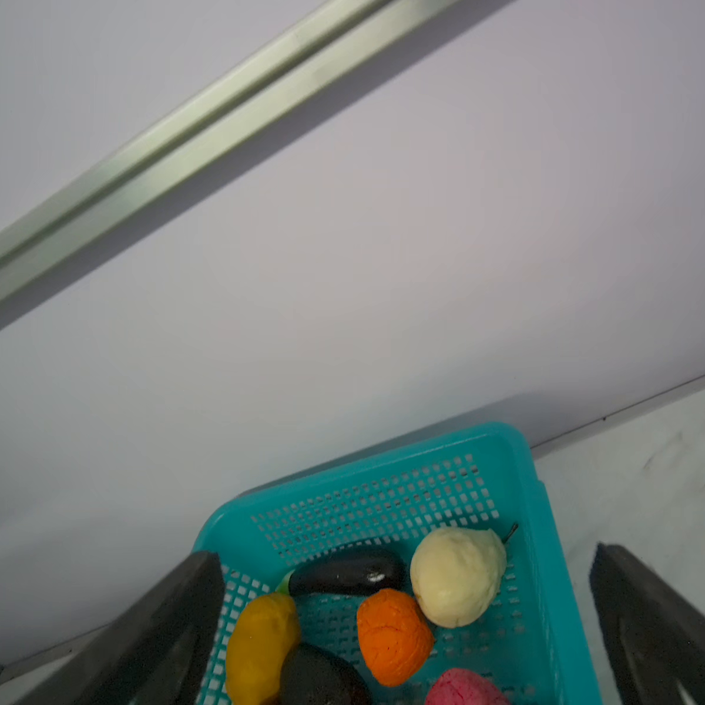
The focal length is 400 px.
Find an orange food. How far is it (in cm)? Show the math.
Pixel: (395, 637)
Edges: (361, 652), (425, 620)
Size in the image = √((425 − 361)² + (652 − 620)²) = 72 px
Physical size ≈ 5.3 cm
Distance from the camera = focal length × physical size / size in the image = 400 × 5.3 / 72 = 29.4 cm
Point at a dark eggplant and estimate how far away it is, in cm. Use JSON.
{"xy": [356, 571], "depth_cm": 37.6}
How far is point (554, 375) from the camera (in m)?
0.396
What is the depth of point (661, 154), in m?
0.297
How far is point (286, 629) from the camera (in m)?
0.363
